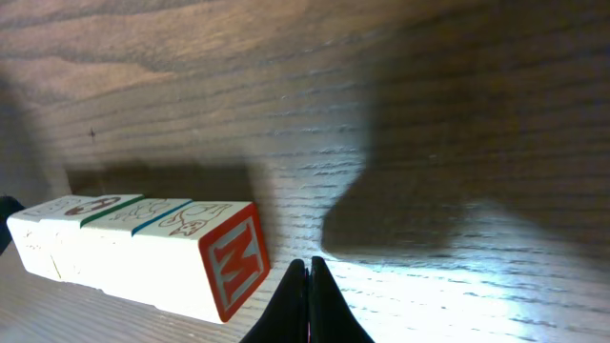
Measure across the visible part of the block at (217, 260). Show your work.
True span ≈ 4.1 cm
Edges: (145, 274), (265, 251)
Apparent span = √((265 - 145)² + (274 - 251)²) = 122 px
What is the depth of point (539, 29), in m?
0.064
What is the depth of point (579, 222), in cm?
7.1
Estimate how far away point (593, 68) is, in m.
0.062
